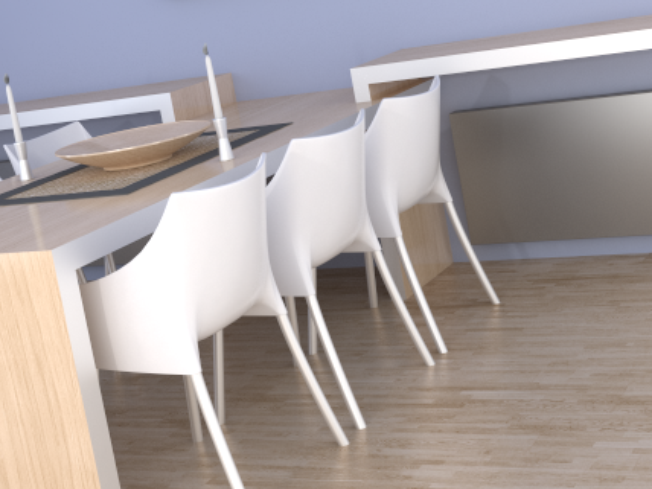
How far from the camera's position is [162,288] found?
3.14 metres

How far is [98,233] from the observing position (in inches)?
126

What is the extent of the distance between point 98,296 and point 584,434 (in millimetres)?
1226

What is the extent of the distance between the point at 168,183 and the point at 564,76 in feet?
5.80

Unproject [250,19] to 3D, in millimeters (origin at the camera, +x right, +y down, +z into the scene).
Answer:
(-300, -899, 5330)

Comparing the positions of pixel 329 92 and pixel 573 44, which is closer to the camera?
pixel 573 44

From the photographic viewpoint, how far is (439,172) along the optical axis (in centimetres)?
449

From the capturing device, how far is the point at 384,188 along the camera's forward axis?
4156 mm

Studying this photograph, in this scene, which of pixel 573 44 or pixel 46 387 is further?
pixel 573 44

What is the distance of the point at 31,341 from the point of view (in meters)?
3.15

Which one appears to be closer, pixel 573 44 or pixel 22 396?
pixel 22 396

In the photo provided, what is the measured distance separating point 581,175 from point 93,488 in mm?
2328

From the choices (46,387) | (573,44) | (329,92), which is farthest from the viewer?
(329,92)

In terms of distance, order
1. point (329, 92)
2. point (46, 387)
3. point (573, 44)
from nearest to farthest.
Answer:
point (46, 387)
point (573, 44)
point (329, 92)

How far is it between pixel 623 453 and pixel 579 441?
14 cm

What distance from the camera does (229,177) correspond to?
3.73 m

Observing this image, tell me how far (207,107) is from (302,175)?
5.72 ft

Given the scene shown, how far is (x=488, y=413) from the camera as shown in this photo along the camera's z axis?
11.9 ft

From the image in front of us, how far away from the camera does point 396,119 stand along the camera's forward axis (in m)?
4.12

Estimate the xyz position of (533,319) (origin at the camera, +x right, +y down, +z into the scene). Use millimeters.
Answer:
(656, 232, 4355)

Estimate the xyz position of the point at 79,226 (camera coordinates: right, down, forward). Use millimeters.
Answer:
(-601, -45, 3287)

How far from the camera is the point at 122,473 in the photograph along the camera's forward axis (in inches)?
144

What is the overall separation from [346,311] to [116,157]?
1196 millimetres
